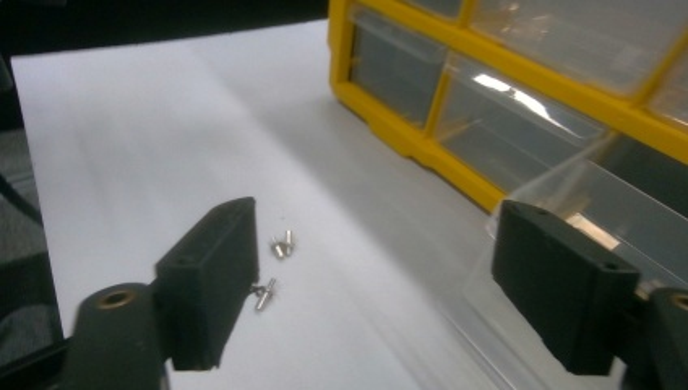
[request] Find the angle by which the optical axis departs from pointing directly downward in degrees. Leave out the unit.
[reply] 46
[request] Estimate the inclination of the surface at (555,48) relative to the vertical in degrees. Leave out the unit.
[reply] 13
